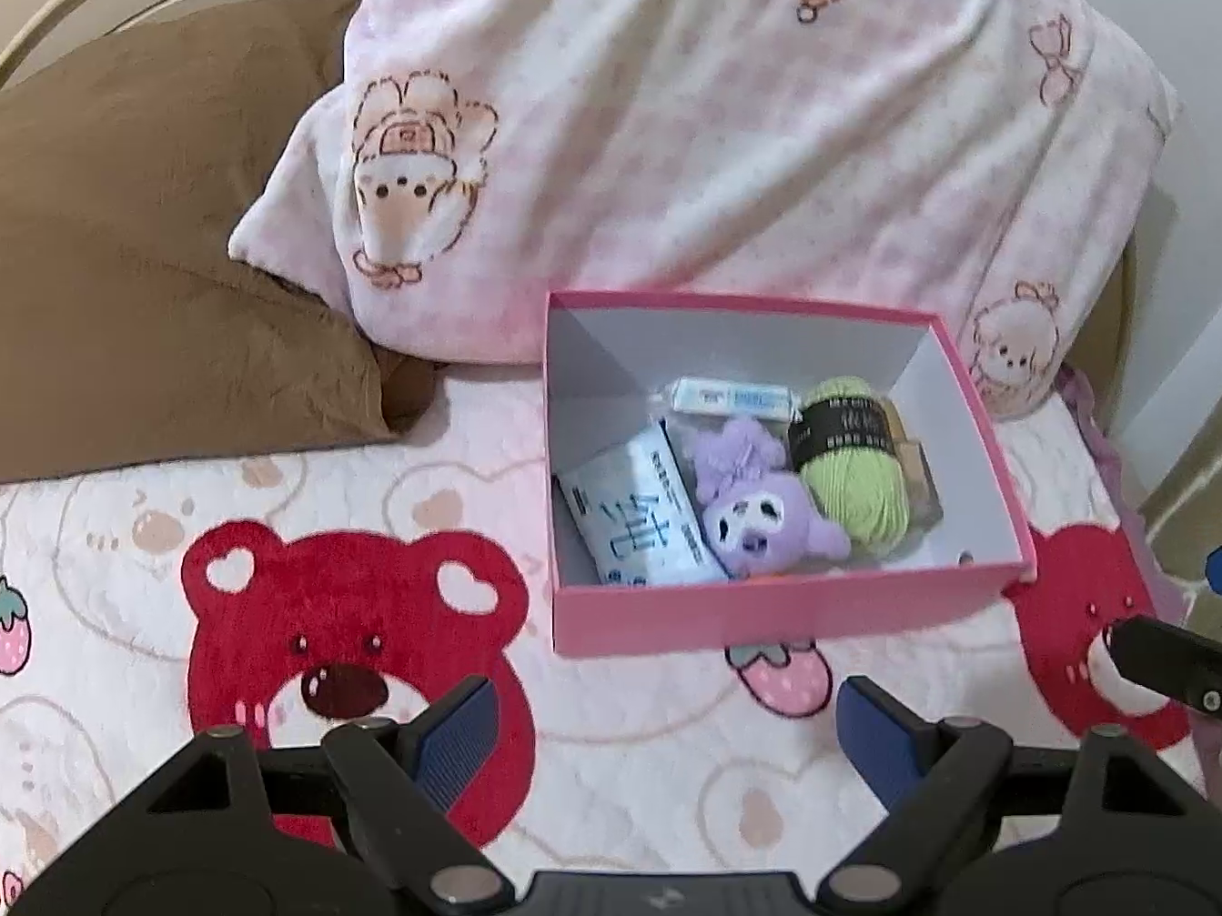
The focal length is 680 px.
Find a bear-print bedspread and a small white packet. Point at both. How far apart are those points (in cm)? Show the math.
Bear-print bedspread: pixel (109, 514), depth ~ 38.9 cm
Small white packet: pixel (728, 396), depth ~ 42.6 cm
Offset across the image ~ 46.6 cm
Depth offset = 42.6 - 38.9 = 3.7 cm
Distance = sqrt(offset across the image**2 + depth offset**2) = sqrt(46.6**2 + 3.7**2) = 46.7 cm
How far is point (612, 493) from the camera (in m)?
0.434
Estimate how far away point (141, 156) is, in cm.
30.7
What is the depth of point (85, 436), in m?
0.373
